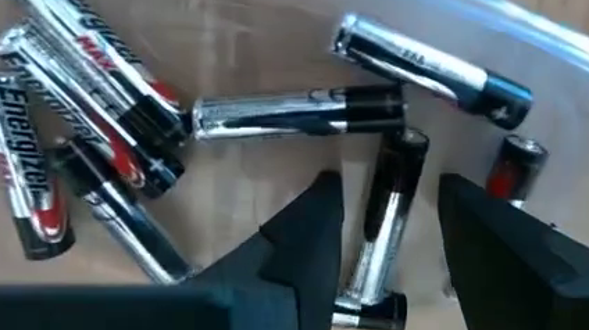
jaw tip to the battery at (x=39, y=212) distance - 79 millimeters
